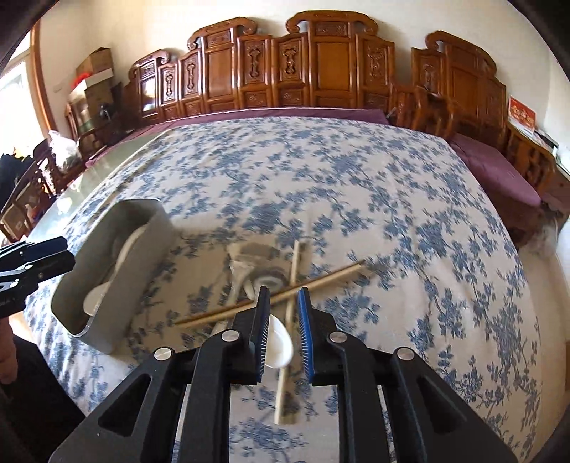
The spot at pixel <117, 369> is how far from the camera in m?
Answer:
0.157
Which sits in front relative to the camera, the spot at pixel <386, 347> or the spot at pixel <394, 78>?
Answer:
spot at pixel <386, 347>
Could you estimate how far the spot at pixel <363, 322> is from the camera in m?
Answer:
0.188
